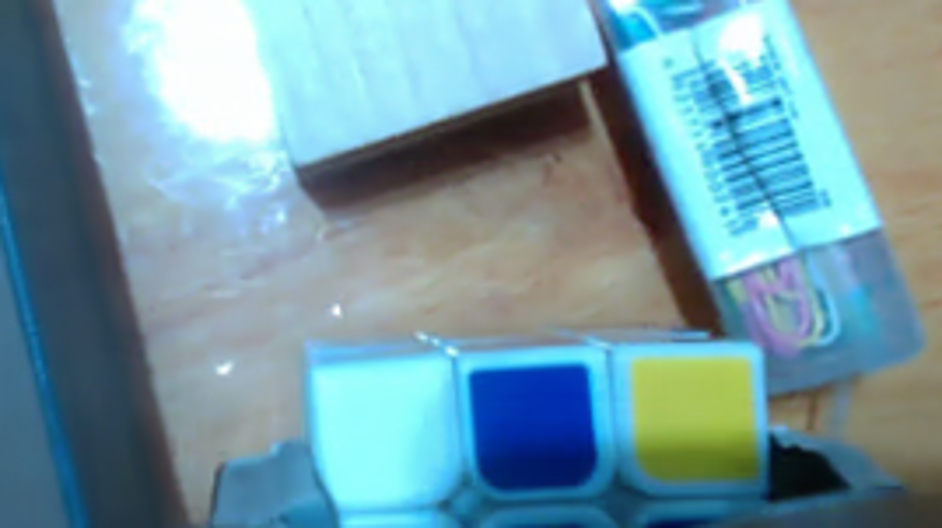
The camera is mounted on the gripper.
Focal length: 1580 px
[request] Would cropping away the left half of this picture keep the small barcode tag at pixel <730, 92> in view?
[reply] Yes.
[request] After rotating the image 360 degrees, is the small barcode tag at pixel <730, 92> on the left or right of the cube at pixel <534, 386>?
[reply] Right.
